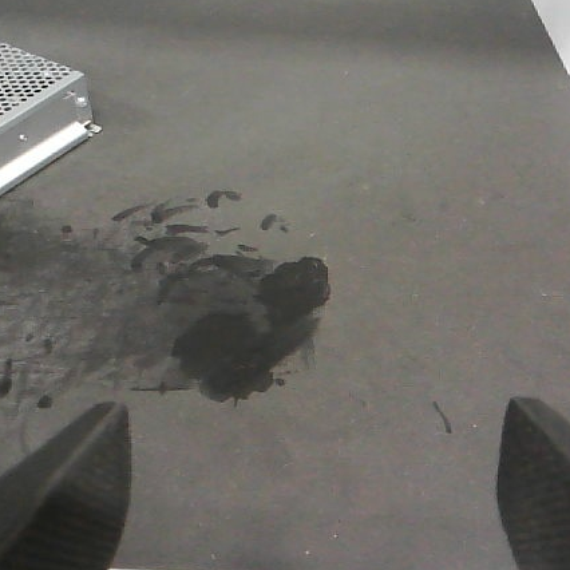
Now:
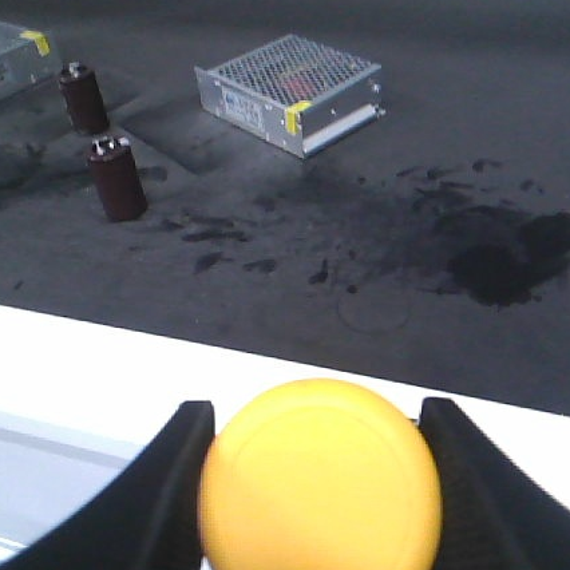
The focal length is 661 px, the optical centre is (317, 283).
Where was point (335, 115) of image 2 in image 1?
[27, 142]
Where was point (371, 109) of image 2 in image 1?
[79, 126]
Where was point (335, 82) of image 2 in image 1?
[21, 98]
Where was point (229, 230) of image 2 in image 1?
out of view
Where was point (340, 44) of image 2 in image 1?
[46, 33]
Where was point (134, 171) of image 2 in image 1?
out of view
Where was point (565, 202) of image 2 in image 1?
[310, 242]
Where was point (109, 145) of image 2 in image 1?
out of view
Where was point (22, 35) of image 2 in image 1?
out of view
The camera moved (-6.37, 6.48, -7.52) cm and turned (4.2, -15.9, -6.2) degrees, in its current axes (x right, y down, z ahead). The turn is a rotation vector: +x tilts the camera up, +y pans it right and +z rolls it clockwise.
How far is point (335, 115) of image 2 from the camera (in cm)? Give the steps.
In image 1: (27, 142)
Lens distortion: small
With the camera's turn undone = (27, 142) rotated by (-4.2, 15.9, 6.2) degrees = (241, 182)
Shift in x = 241 - 335 = -94 px
Pixels from centre = 241 - 317 = -76 px
Depth = (focal length * move right - pixels from centre * move ahead) / shift = (661 * (-6.37) - (-76) * (-7.52)) / (-94) = (-4210.57 - 571.52) / (-94) = -4782.09 / (-94) = 50.9 cm
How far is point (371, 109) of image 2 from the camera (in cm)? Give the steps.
In image 1: (79, 126)
Lens distortion: small
With the camera's turn undone = (79, 126) rotated by (-4.2, 15.9, 6.2) degrees = (288, 170)
Shift in x = 288 - 371 = -83 px
Pixels from centre = 288 - 317 = -29 px
Depth = (focal length * move right - pixels from centre * move ahead) / shift = (661 * (-6.37) - (-29) * (-7.52)) / (-83) = (-4210.57 - 218.08) / (-83) = -4428.65 / (-83) = 53.4 cm
